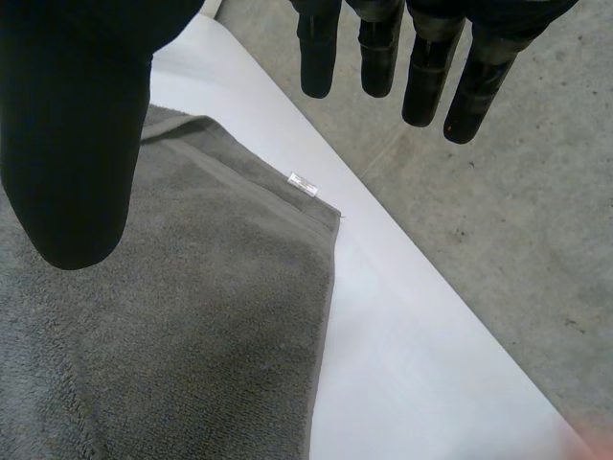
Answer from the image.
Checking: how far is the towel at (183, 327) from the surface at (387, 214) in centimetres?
49.3 centimetres
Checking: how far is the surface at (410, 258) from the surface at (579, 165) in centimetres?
27.8 centimetres
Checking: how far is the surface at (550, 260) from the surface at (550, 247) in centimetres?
1.9 centimetres
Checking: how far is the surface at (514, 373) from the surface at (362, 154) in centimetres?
45.7 centimetres
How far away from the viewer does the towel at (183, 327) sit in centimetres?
31.1 centimetres
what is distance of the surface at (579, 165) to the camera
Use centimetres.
53.0 centimetres
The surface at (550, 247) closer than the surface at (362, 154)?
yes
